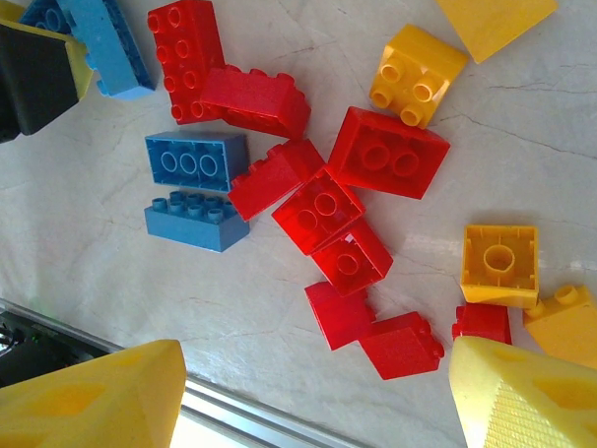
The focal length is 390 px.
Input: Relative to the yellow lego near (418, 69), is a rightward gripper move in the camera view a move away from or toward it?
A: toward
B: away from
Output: A
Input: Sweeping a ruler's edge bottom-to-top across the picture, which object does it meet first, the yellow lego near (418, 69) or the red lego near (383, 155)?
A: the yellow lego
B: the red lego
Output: B
